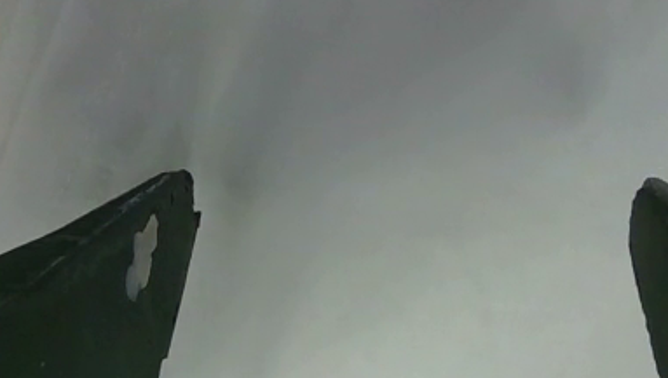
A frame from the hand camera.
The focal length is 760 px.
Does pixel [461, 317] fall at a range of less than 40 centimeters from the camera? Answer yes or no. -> Yes.
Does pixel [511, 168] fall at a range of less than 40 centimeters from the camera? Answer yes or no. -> Yes.
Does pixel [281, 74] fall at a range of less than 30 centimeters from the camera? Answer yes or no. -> Yes.
